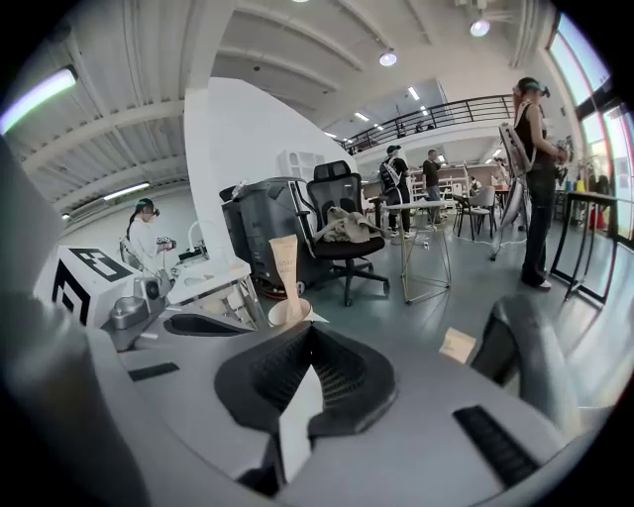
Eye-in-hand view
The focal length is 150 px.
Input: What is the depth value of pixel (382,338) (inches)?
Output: 28.7 inches
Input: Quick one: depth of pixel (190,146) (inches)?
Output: 38.6 inches
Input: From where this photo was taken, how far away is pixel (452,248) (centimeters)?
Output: 157.4 centimeters
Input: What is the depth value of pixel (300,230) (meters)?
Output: 1.322 meters
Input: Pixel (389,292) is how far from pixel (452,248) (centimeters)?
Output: 135.3 centimeters
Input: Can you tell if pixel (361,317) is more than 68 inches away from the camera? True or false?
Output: false
